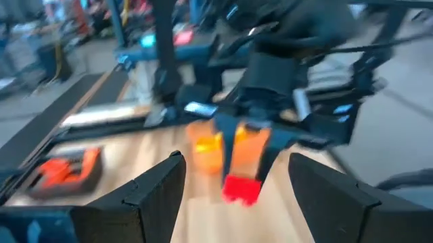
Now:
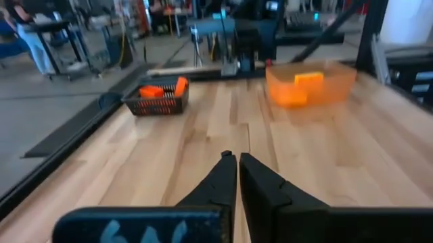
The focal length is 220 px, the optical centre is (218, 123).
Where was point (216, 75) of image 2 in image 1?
[140, 125]
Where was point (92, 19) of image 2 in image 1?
[14, 28]
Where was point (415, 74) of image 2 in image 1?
[335, 107]
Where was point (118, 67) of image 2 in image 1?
[56, 80]
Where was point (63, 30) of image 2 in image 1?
out of view
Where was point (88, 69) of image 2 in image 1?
[17, 85]
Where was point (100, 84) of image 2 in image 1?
[33, 104]
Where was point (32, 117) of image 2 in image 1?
out of view
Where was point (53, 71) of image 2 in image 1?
out of view
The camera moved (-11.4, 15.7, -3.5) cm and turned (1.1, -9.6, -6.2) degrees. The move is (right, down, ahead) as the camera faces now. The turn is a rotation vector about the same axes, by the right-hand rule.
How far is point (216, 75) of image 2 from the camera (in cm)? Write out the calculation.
Match in image 1: (140, 125)
Lens distortion: small
Corrected for the turn = (140, 125) rotated by (-1.1, 9.6, 6.2) degrees = (179, 123)
Parallax in y = 123 - 75 = 48 px
Pixels from centre = 123 - 123 = 0 px
Depth = (focal length * move down - pixels from centre * move ahead) / parallax = (220 * 15.7 - 0 * (-3.5)) / 48 = (3454 - 0) / 48 = 3454 / 48 = 72.0 cm
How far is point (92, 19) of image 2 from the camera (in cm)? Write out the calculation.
Match in image 1: (14, 28)
Lens distortion: small
Corrected for the turn = (14, 28) rotated by (-1.1, 9.6, 6.2) degrees = (84, 27)
Parallax in x = 84 - 92 = -8 px, too small to triangulate
Depth by eye: about 403.8 cm
